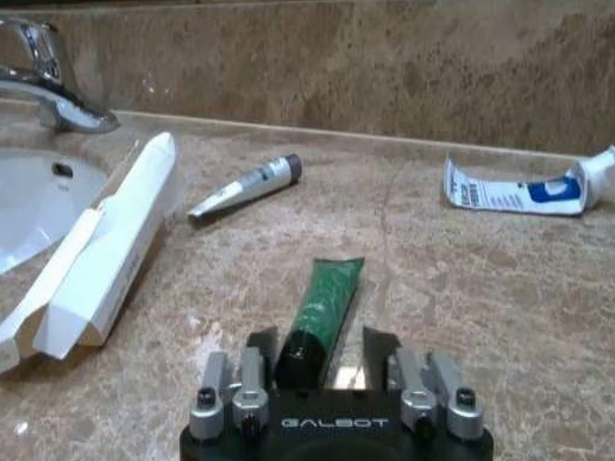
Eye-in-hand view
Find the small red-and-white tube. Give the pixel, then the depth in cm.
There isn't a small red-and-white tube in this view.
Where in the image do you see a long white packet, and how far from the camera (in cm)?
column 95, row 256, 24 cm
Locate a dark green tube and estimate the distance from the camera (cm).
column 325, row 301, 23 cm
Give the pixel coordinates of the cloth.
I don't see the cloth anywhere in the frame.
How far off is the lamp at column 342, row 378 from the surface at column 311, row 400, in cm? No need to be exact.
I don't see the lamp anywhere in the frame.
